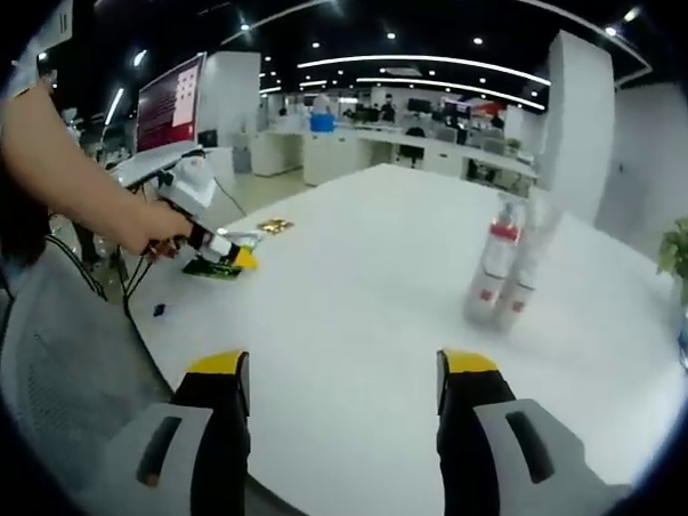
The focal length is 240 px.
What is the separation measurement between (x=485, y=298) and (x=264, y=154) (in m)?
3.743

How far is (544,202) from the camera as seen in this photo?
0.198 meters

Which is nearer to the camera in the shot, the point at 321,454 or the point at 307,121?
the point at 321,454

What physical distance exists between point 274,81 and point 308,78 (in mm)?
838

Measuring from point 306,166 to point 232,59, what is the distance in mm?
3017

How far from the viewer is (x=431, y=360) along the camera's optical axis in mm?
242

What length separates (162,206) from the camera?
0.792 ft

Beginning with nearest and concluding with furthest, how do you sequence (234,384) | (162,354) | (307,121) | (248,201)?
(234,384) < (162,354) < (248,201) < (307,121)

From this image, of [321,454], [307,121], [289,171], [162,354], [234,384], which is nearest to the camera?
[234,384]

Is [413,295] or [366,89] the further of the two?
[366,89]

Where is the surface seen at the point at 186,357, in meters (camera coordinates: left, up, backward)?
(0.184, -0.119, -0.222)

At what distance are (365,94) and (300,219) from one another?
588.0 centimetres

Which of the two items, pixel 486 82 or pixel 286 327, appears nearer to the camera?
pixel 286 327

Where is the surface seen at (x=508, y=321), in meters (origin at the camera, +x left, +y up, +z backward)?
(-0.205, -0.081, -0.244)

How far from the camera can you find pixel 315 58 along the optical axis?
4102 millimetres

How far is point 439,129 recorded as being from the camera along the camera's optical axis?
11.223ft

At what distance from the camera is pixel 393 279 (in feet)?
1.200

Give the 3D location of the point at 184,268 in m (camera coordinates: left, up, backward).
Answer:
(0.283, -0.022, -0.362)

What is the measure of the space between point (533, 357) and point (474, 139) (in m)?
4.266

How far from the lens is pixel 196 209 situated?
0.283 meters

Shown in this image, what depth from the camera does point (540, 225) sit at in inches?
8.23

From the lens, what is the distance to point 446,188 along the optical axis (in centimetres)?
80.4

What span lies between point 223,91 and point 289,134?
208.3 centimetres
